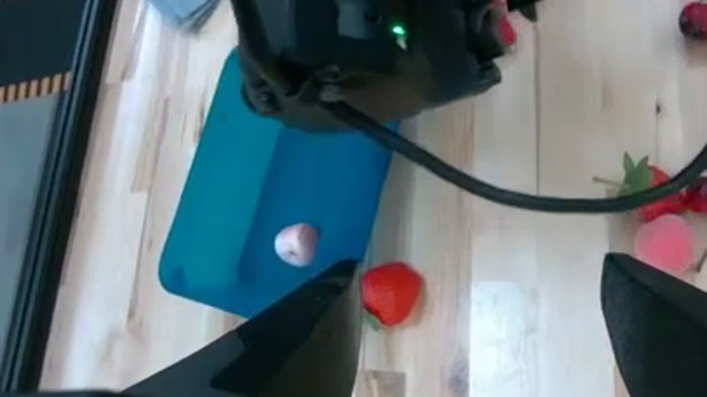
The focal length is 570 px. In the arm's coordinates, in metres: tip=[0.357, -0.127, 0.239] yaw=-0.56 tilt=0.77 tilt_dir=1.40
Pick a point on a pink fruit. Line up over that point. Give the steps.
Pink fruit: pixel (662, 239)
Spot straight below the gripper: (594, 351)
Offset right in the image ~ 0.045 m
Offset up in the image ~ 0.056 m
Image right, in the arm's axes = (cos(yaw), sin(yaw)) = (cos(-0.56), sin(-0.56)) = (0.847, -0.531)
Image up, in the arm's axes = (-sin(yaw), cos(yaw)) = (0.531, 0.847)
Move = offset right * image right + offset up * image up = 0.045 * (0.847, -0.531) + 0.056 * (0.531, 0.847) = (0.068, 0.024) m
New position = tip + move = (0.357, -0.127) + (0.068, 0.024) = (0.425, -0.103) m
Distance to move = sqrt(0.068**2 + 0.024**2) = 0.072 m
Already lined up (within 0.02 m)? 0.072 >= 0.02, so no
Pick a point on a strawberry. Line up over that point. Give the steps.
Strawberry: pixel (392, 282)
Spot straight below the gripper: (594, 351)
Offset right in the image ~ -0.119 m
Offset up in the image ~ 0.043 m
Image right, in the arm's axes = (cos(yaw), sin(yaw)) = (cos(-0.56), sin(-0.56)) = (0.847, -0.531)
Image up, in the arm's axes = (-sin(yaw), cos(yaw)) = (0.531, 0.847)
Move = offset right * image right + offset up * image up = -0.119 * (0.847, -0.531) + 0.043 * (0.531, 0.847) = (-0.078, 0.100) m
New position = tip + move = (0.357, -0.127) + (-0.078, 0.100) = (0.279, -0.027) m
Distance to move = sqrt((-0.078)**2 + 0.100**2) = 0.127 m
Already lined up (within 0.02 m)? 0.127 >= 0.02, so no
